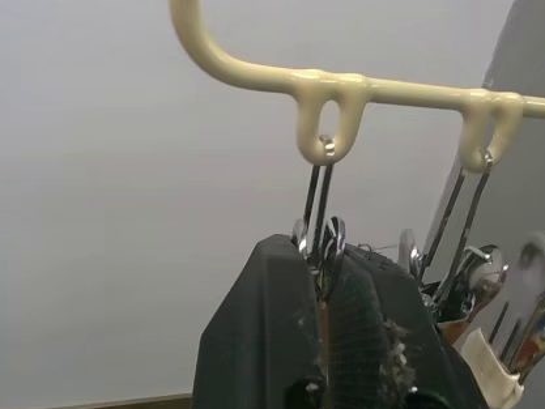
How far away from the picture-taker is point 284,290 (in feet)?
0.245

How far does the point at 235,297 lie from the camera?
7.9 centimetres

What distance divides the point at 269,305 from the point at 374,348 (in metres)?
0.015

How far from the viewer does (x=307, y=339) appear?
0.066 meters

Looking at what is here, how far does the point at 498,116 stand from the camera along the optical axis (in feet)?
0.448

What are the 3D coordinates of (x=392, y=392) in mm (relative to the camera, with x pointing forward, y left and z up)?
(63, -15, -23)

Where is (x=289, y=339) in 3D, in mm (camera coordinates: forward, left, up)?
(66, -2, -18)

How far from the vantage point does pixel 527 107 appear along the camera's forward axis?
0.144 metres

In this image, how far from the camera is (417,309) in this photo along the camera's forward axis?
0.244 feet

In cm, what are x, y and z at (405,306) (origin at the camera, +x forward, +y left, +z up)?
(7.4, -1.9, -1.5)

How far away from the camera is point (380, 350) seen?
66mm

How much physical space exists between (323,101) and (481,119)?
5.0 centimetres

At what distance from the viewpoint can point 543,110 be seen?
0.149 meters

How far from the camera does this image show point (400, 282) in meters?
0.080
